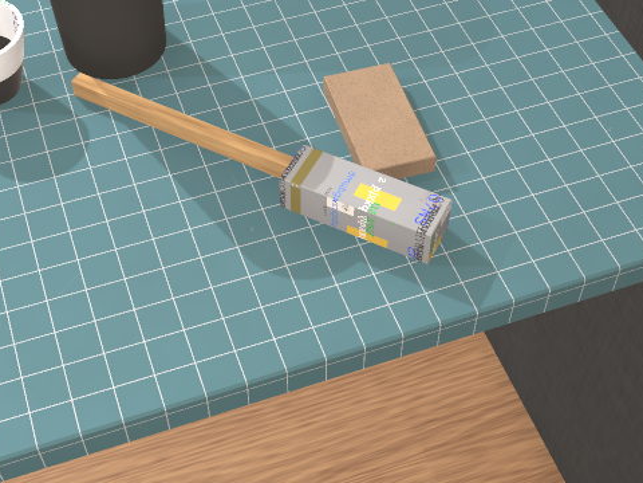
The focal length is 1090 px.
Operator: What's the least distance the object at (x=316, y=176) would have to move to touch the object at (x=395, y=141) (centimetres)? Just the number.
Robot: 0.8
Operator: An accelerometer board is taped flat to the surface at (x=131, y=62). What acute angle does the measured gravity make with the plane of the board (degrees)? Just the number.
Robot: 2
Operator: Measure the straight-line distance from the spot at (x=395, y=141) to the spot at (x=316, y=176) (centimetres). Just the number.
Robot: 7.9
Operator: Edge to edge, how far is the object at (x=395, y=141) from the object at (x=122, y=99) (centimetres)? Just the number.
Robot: 4.4
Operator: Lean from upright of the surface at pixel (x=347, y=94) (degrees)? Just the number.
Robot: 90
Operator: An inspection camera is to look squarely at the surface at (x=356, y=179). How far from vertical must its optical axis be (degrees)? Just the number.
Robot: 0
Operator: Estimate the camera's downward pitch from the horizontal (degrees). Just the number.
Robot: 52
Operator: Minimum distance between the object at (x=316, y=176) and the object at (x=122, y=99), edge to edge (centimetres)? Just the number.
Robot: 0.4
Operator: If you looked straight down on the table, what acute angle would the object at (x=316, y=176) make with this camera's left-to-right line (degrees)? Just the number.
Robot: 27
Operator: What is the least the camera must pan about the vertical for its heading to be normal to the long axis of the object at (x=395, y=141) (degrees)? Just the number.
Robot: 73
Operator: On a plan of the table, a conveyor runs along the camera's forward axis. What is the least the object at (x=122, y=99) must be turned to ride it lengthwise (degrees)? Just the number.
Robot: 62
